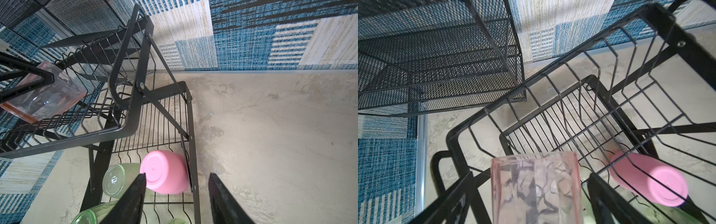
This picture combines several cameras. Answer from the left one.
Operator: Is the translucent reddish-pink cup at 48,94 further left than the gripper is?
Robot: Yes.
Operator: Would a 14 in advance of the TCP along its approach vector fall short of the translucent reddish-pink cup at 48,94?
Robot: No.
